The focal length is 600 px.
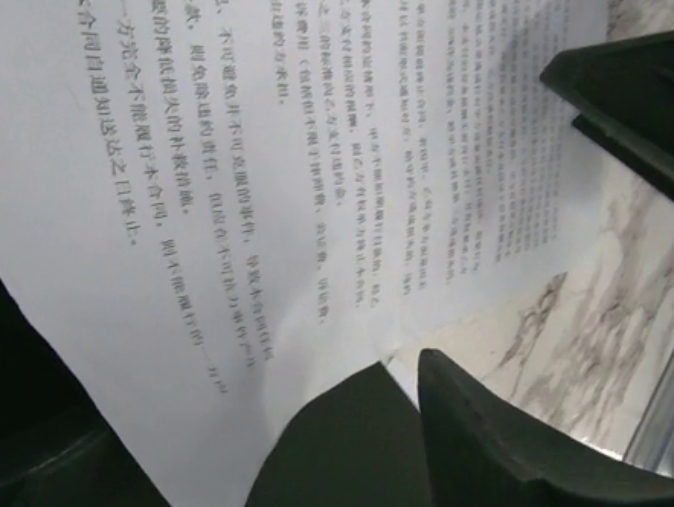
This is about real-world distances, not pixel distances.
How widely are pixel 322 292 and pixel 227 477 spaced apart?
60 millimetres

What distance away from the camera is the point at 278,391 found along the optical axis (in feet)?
0.579

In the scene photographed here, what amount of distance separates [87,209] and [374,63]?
0.329 ft

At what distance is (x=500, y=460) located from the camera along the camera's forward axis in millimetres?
78

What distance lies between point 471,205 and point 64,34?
0.525 ft

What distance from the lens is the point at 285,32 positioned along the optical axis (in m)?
0.161

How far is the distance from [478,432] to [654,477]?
26 mm

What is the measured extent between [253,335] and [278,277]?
0.018 m

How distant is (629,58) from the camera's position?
7.87 inches

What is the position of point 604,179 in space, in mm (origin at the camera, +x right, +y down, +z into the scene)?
(145, -40, 327)

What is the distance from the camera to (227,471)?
6.52 inches

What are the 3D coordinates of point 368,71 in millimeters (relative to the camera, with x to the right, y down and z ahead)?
(9, -55, 185)

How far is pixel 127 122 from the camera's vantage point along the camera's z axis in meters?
0.133

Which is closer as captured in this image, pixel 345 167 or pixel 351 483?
pixel 345 167

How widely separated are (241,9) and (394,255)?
0.094m

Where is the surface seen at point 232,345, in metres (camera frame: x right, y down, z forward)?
(-0.028, 0.025, 0.162)

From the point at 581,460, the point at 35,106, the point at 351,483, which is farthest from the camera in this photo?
the point at 351,483

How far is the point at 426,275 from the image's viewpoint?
8.75 inches

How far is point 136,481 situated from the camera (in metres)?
0.102

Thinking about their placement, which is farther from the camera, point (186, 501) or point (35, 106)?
point (186, 501)

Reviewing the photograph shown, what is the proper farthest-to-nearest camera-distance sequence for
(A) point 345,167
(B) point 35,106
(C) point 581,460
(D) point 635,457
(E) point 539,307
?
(D) point 635,457, (E) point 539,307, (A) point 345,167, (B) point 35,106, (C) point 581,460

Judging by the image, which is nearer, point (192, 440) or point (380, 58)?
point (192, 440)

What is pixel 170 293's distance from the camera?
0.146 metres
